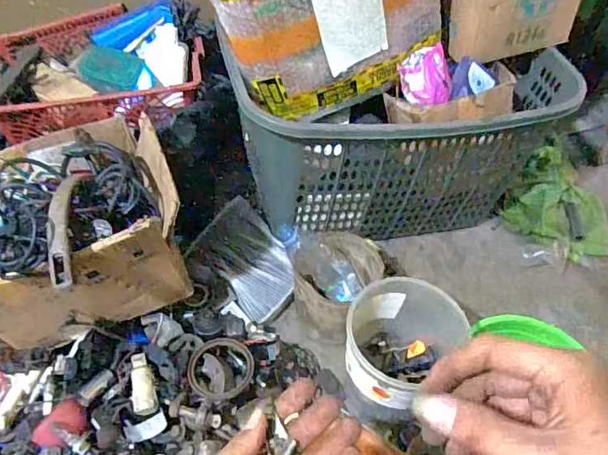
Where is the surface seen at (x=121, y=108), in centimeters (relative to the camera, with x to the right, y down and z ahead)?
(-29.5, -19.2, 81.2)

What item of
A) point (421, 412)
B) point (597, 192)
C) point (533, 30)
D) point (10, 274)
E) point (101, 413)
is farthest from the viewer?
point (597, 192)

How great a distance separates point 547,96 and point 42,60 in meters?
0.886

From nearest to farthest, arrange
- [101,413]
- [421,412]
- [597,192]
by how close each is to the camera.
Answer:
[421,412], [101,413], [597,192]

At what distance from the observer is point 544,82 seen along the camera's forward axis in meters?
0.873

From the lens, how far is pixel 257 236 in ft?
3.027

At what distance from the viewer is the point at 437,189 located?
34.56 inches

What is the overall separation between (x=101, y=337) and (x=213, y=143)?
0.368 metres

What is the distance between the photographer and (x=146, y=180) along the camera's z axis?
76.6 centimetres

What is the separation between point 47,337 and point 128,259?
0.601ft

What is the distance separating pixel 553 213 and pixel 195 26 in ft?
2.565

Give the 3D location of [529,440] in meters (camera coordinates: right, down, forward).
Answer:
(0.105, 0.099, 0.236)

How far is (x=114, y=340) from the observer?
74.6 cm

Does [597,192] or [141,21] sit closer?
[141,21]

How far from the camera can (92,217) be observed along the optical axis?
626 millimetres

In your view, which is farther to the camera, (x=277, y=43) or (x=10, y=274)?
(x=277, y=43)

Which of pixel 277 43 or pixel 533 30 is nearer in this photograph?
pixel 277 43

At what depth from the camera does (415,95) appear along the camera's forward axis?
0.810m

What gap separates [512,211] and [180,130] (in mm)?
684

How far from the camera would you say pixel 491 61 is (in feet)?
2.792

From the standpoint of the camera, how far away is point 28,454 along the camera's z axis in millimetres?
652

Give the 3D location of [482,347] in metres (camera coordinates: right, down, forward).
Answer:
(0.096, 0.065, 0.274)

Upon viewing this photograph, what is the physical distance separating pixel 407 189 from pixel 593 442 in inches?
25.94
